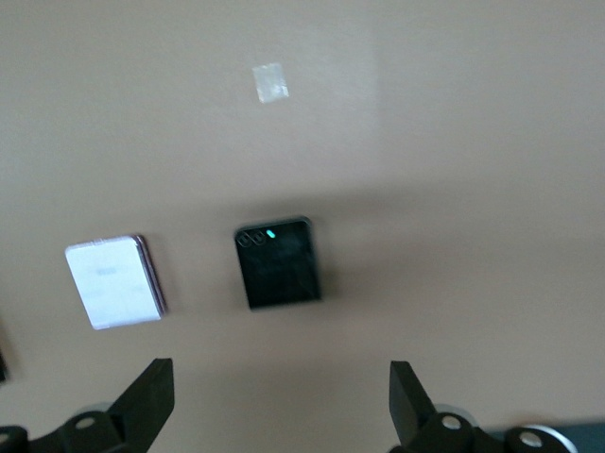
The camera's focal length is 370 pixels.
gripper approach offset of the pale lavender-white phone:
18.7 cm
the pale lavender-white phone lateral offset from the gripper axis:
left 17.4 cm
